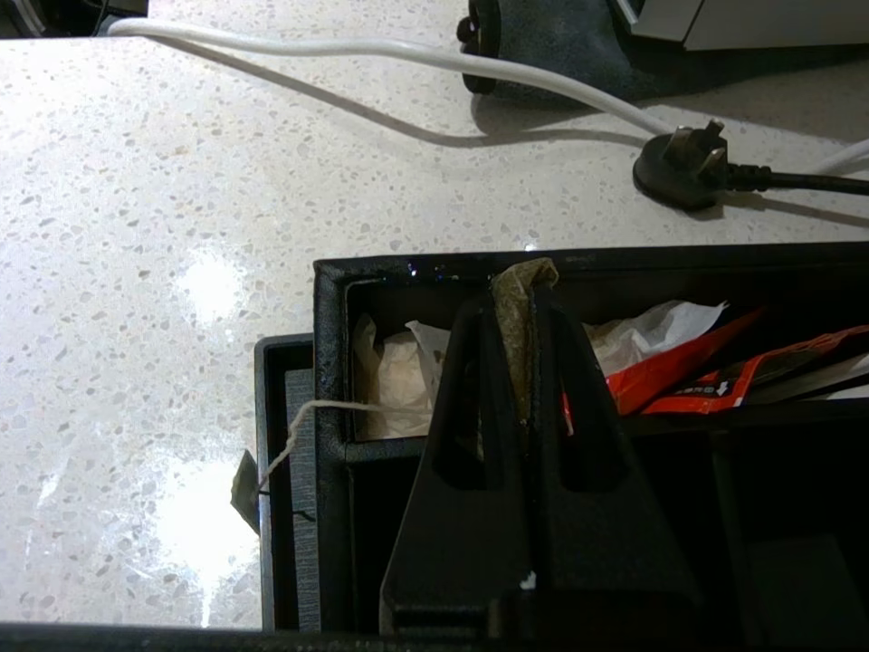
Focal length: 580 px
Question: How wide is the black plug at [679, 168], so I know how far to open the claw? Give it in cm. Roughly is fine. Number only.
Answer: 4

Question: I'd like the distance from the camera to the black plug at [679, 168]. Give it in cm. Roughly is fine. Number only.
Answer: 25

